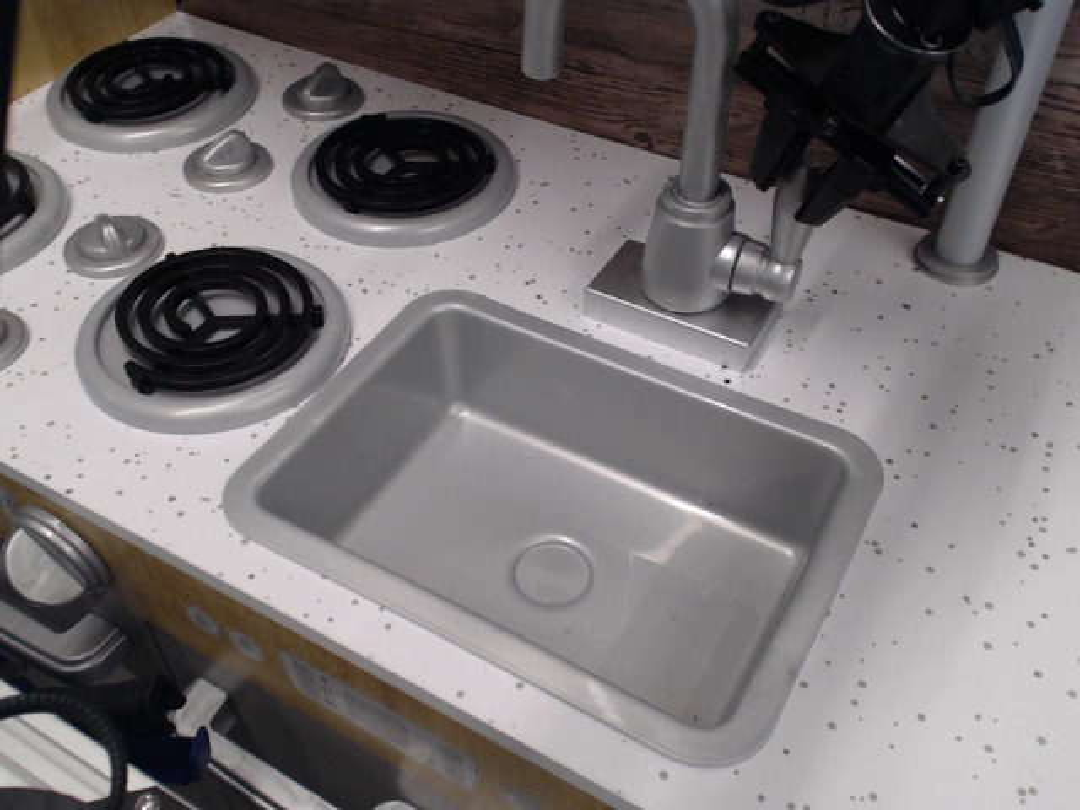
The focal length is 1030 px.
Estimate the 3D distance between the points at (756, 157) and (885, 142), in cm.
5.7
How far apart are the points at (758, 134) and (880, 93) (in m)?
0.062
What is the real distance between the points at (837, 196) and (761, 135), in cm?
4.1
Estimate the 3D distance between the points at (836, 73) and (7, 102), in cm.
33.0
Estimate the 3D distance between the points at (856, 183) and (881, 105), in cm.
3.7
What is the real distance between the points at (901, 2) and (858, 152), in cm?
7.1
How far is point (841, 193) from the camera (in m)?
0.425
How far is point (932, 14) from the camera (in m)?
0.344
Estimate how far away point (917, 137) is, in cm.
39.8
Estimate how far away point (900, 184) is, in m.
0.413
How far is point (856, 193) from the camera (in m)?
0.419
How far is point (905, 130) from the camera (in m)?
0.398
